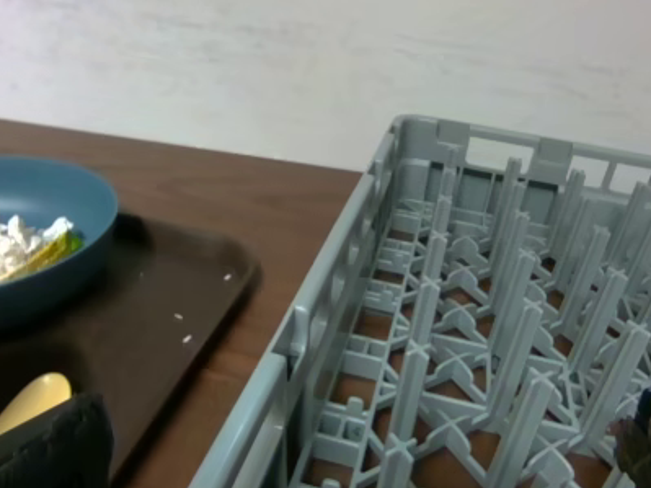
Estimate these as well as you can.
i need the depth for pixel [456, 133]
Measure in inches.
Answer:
~19.7 inches
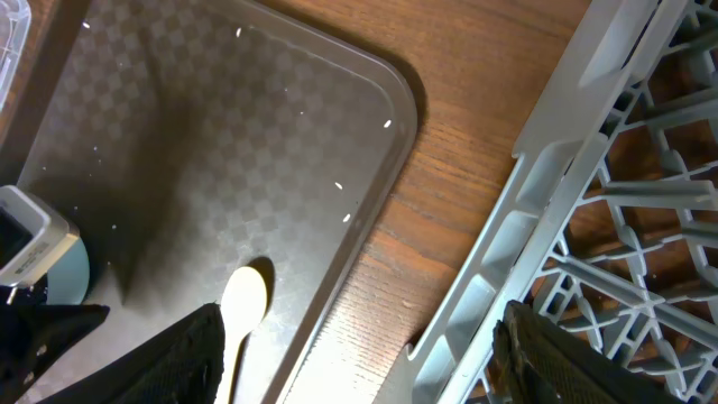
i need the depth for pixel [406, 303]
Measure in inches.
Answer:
~10.6 inches
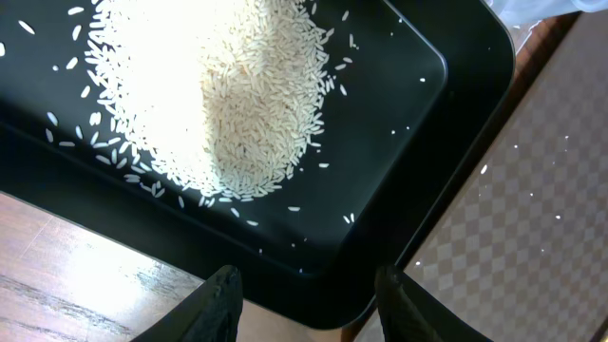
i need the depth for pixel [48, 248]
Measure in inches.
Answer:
~6.2 inches
